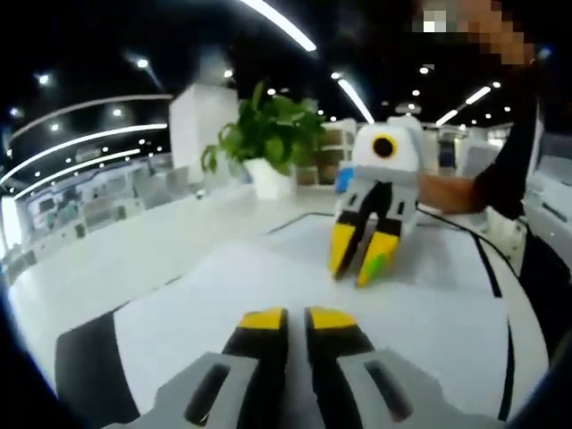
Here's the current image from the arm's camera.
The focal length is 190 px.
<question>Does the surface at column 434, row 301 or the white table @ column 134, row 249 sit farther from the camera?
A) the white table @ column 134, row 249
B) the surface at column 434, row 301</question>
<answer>A</answer>
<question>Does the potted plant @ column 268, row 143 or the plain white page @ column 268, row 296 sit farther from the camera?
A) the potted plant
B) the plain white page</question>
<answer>A</answer>
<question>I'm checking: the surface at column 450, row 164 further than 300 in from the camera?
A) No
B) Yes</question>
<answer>A</answer>
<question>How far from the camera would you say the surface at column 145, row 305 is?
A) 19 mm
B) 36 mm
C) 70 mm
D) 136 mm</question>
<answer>D</answer>
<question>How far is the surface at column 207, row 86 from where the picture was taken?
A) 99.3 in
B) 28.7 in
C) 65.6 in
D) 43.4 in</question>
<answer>A</answer>
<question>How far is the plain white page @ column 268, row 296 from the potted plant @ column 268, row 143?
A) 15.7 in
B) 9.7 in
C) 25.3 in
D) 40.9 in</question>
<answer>A</answer>
